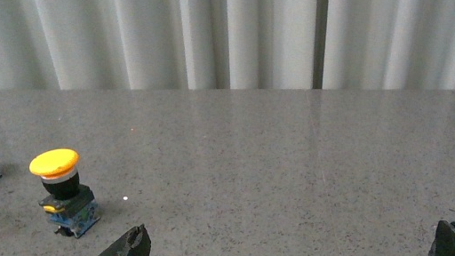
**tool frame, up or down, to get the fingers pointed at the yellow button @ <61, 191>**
It's down in the gripper's frame.

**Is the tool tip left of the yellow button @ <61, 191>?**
no

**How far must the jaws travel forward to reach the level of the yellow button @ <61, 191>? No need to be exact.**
Something like 7 inches.

